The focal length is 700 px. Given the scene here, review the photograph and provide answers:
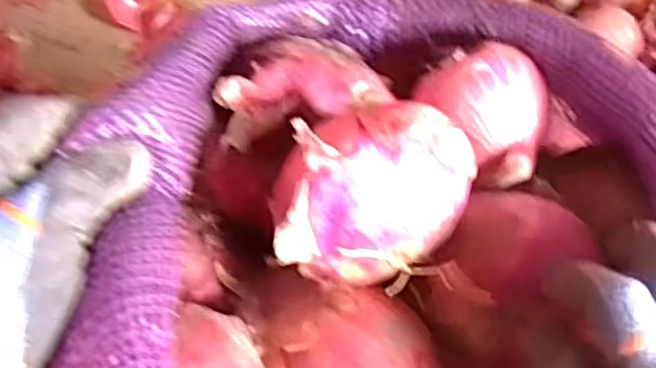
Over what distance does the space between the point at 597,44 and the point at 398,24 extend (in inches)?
4.20

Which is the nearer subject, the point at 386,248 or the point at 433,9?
the point at 386,248

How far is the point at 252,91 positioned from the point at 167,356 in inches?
5.06

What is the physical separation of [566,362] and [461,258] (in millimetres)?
79

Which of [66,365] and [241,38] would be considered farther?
[241,38]

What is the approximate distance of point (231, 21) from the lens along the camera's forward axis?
35.2 cm

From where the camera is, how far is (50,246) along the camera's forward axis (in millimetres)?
233

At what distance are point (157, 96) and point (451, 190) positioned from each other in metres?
0.125

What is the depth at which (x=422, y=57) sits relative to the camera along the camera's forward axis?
15.15 inches

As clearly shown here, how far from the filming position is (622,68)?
1.061 feet

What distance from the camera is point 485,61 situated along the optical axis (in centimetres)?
34.5

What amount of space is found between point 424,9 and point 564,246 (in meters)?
0.154

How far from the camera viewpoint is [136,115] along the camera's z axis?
27.6 centimetres

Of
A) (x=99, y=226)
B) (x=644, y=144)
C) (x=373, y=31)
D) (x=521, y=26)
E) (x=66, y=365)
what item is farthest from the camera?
(x=373, y=31)

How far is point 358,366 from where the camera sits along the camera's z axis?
28.3cm

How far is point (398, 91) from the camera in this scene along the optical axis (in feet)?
1.292

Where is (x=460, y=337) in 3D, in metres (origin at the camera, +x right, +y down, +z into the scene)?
(0.061, 0.070, 0.315)

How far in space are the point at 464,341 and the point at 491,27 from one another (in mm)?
162

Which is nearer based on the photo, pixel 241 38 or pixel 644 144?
pixel 644 144

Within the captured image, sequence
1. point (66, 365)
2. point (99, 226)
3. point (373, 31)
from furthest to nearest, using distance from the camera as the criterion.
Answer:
point (373, 31) > point (99, 226) > point (66, 365)

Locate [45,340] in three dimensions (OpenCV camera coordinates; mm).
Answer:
(-94, 52, 238)

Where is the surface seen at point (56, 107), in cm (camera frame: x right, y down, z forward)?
(-10.2, -2.9, 27.0)

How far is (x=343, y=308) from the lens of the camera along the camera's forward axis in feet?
0.942
